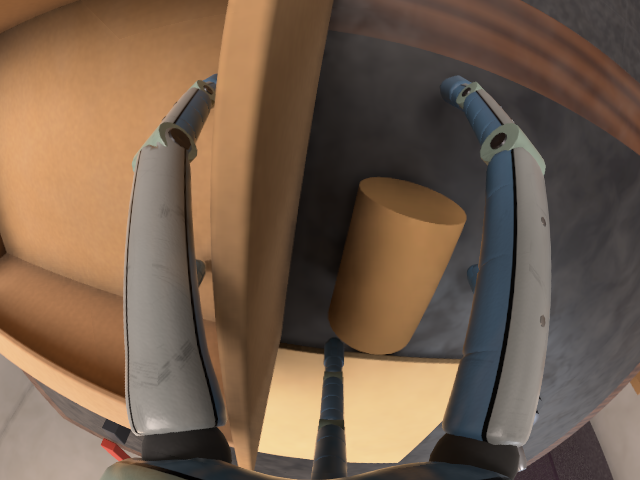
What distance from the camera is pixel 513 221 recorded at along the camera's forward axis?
0.048 m

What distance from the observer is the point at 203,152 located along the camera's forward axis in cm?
16.6

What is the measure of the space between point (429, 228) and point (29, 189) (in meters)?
0.332

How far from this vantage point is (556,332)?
24.1cm

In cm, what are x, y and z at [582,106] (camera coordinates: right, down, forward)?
(18.5, -9.4, 13.6)

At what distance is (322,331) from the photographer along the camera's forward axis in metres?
0.245

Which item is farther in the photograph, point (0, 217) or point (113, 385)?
point (0, 217)

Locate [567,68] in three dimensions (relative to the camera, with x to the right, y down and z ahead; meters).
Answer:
(0.166, -0.115, 0.126)

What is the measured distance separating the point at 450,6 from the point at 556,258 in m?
0.210

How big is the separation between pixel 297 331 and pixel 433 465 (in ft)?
0.744

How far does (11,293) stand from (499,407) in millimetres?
380

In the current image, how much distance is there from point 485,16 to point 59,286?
0.416 metres

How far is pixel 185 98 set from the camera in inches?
3.39

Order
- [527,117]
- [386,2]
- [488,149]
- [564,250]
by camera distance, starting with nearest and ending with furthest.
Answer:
[488,149]
[386,2]
[527,117]
[564,250]

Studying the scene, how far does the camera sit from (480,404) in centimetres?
3.4

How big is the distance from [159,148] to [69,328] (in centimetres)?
23.6

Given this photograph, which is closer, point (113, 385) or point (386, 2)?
point (386, 2)

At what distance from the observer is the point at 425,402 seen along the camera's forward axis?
288 mm

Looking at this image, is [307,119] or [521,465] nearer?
[307,119]

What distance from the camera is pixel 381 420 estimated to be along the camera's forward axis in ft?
1.020

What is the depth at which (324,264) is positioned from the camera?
0.691 ft

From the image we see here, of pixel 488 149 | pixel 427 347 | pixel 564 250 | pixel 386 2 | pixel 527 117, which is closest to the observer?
pixel 488 149

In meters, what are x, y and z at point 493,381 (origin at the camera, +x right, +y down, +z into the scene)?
(0.025, 0.021, 0.035)
